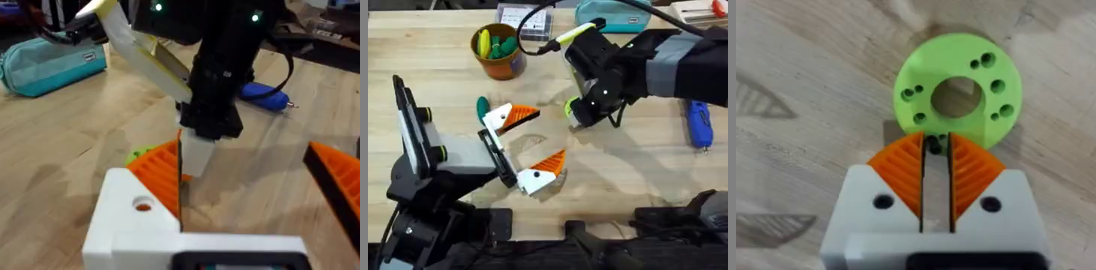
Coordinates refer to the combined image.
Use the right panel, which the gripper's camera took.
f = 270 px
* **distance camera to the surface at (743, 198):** 0.258 m
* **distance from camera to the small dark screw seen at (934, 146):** 0.211 m
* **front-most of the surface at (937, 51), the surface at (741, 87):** the surface at (937, 51)
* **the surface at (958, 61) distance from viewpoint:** 0.177 m
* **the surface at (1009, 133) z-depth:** 0.219 m
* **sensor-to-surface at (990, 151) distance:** 0.227 m
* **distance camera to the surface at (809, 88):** 0.210 m
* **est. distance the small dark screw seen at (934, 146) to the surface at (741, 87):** 0.151 m
